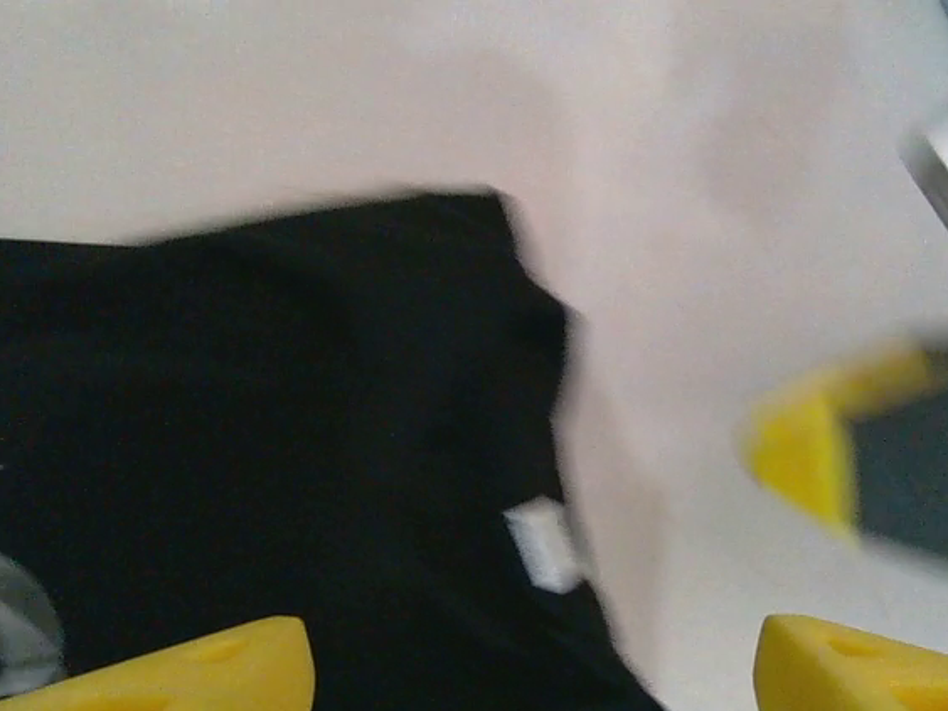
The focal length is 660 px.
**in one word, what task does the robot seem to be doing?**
folding

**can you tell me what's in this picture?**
a blurry view of a black piece of fabric with a small white tag on a pale surface, with yellow gripper fingers at the bottom and a yellow and dark grey object off to the right.

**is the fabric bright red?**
no, the fabric is black.

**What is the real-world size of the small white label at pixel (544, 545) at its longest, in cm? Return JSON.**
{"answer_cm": 3.2}

